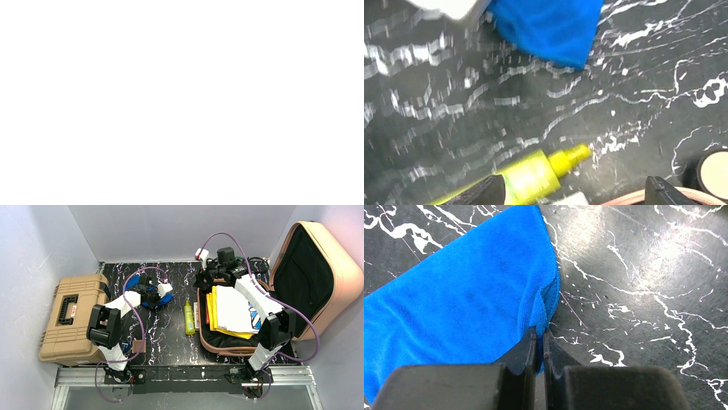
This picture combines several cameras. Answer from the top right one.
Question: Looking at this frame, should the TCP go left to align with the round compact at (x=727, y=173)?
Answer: Nope

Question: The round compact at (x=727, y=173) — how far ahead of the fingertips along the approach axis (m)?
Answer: 0.10

